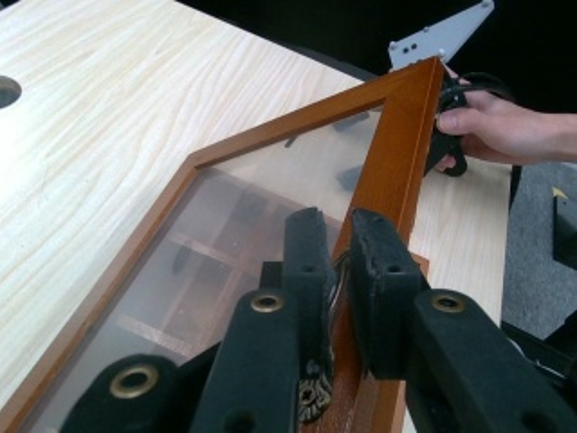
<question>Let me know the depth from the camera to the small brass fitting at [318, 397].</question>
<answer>It's 8.4 cm away.</answer>
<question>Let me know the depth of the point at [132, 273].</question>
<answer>It's 27.8 cm away.</answer>
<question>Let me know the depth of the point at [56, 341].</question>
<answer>It's 26.1 cm away.</answer>
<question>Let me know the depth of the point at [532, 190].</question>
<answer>It's 153.9 cm away.</answer>
